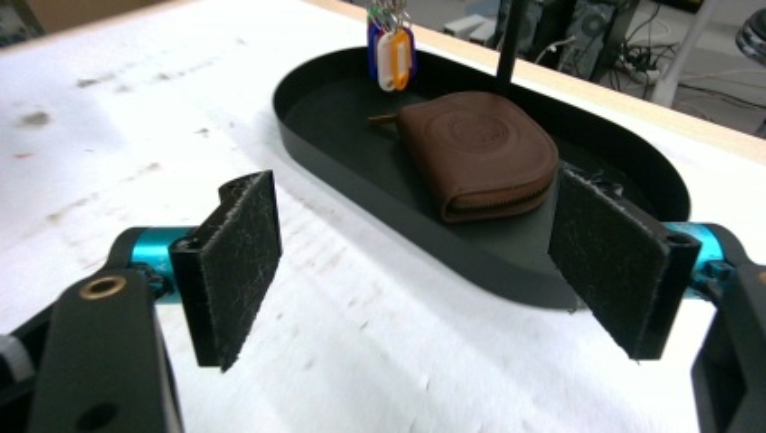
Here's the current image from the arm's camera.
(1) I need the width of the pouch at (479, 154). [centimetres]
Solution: Roughly 8.7 centimetres.
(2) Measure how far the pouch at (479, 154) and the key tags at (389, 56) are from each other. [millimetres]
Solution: Roughly 126 millimetres.
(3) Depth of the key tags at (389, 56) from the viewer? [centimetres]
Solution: Roughly 31.5 centimetres.
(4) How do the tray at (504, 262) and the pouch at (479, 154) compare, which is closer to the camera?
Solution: The tray.
